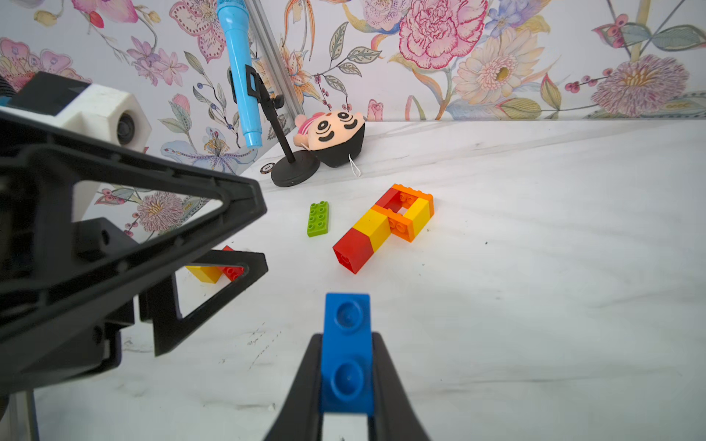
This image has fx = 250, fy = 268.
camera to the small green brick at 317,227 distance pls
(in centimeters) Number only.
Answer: 39.1
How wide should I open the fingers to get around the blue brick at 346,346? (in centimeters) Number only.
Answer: 1.6
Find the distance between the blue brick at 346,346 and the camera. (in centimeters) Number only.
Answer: 7.8
